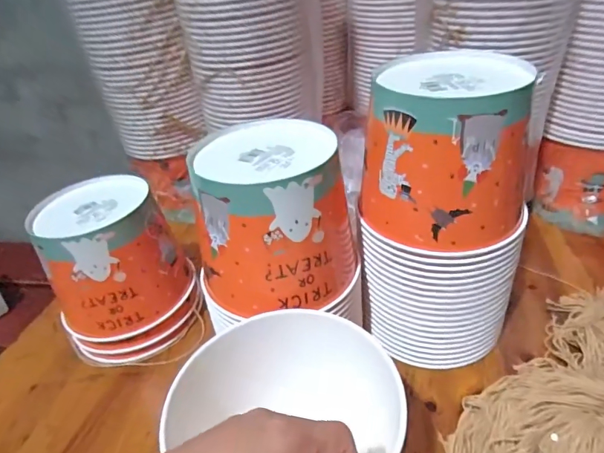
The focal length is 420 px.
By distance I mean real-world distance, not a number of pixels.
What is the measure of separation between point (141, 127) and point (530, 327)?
592 millimetres

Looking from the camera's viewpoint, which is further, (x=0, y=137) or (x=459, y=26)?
(x=0, y=137)

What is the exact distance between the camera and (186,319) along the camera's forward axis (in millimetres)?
530

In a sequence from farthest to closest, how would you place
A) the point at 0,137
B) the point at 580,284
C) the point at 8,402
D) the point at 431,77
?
the point at 0,137 → the point at 580,284 → the point at 8,402 → the point at 431,77

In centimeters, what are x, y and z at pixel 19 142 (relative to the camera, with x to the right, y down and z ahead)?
(-74.7, -22.1, 111.1)

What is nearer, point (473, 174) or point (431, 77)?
point (473, 174)

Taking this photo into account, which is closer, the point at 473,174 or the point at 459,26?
the point at 473,174

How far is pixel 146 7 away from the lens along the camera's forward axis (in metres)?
0.554

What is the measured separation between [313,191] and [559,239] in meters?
0.457

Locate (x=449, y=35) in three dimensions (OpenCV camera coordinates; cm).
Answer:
(18.0, -23.4, 51.4)

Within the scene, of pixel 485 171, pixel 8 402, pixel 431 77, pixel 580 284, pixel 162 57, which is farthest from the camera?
pixel 162 57

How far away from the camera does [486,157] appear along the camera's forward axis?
1.071 ft

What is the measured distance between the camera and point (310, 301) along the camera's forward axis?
1.230 ft

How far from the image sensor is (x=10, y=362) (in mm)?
512

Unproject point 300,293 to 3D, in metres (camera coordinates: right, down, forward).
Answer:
(-0.001, 0.059, 0.368)

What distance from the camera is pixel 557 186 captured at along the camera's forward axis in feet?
2.021

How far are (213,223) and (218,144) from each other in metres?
0.090

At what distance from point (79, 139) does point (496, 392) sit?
3.871 feet

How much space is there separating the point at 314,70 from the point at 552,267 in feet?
1.374

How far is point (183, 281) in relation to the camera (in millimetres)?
517

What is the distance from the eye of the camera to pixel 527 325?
48.5 cm

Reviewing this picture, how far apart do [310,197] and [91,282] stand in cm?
26.7

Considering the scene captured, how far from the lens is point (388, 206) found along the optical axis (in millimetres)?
377
